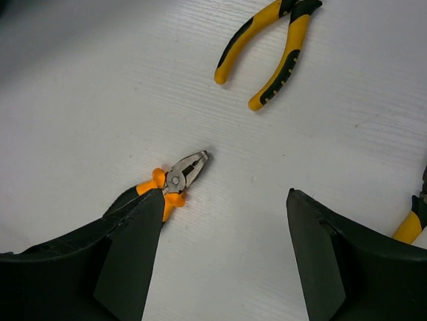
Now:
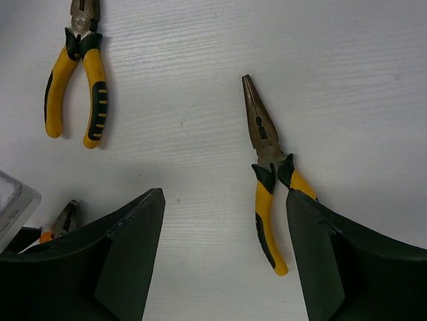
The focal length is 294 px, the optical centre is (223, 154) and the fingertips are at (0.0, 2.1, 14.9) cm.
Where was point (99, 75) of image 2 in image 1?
[300, 44]
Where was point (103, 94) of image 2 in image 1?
[294, 63]
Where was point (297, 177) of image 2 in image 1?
out of view
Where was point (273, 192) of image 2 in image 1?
[423, 229]
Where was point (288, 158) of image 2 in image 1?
out of view
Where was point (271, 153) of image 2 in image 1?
out of view
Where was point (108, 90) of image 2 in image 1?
[297, 61]
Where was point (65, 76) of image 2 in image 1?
[261, 28]
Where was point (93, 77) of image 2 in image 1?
[295, 43]
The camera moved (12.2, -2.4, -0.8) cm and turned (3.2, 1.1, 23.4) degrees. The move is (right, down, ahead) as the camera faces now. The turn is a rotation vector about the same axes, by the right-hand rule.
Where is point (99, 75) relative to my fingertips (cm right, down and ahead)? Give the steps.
In image 1: (300, 44)
Lens distortion: small
Corrected for the turn = (300, 44) rotated by (-3.2, -1.1, -23.4) degrees = (247, 43)
Disparity in x = 247 - 99 = 148 px
Pixels from centre = 247 - 223 = 24 px
Depth = (focal length · move right - pixels from centre · move ahead) / disparity = (294 · 12.2 - 24 · (-0.8)) / 148 = (3586.8 - (-19.2)) / 148 = 3606 / 148 = 24.4 cm
Right of the camera = (x - centre x) · depth / focal length = (99 - 223) · 24.4 / 294 = -10.3 cm
Down from the camera = (y - centre y) · depth / focal length = (75 - 154) · 24.4 / 294 = -6.6 cm
From the fingertips = (right, down, depth) - fingertips = (-10.3, -6.6, 24.4) - (0.0, 2.1, 14.9) = (-10.3, -8.7, 9.5) cm
Between the fingers? no
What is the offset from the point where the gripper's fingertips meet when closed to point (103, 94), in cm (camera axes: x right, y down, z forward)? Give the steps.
In image 1: (294, 63)
Lens distortion: small
Corrected for the turn = (294, 63) rotated by (-3.2, -1.1, -23.4) degrees = (249, 62)
Disparity in x = 249 - 103 = 146 px
Pixels from centre = 249 - 223 = 26 px
Depth = (focal length · move right - pixels from centre · move ahead) / disparity = (294 · 12.2 - 26 · (-0.8)) / 146 = (3586.8 - (-20.8)) / 146 = 3607.6 / 146 = 24.7 cm
Right of the camera = (x - centre x) · depth / focal length = (103 - 223) · 24.7 / 294 = -10.1 cm
Down from the camera = (y - centre y) · depth / focal length = (94 - 154) · 24.7 / 294 = -5.0 cm
From the fingertips = (right, down, depth) - fingertips = (-10.1, -5.0, 24.7) - (0.0, 2.1, 14.9) = (-10.1, -7.1, 9.8) cm
Between the fingers? no
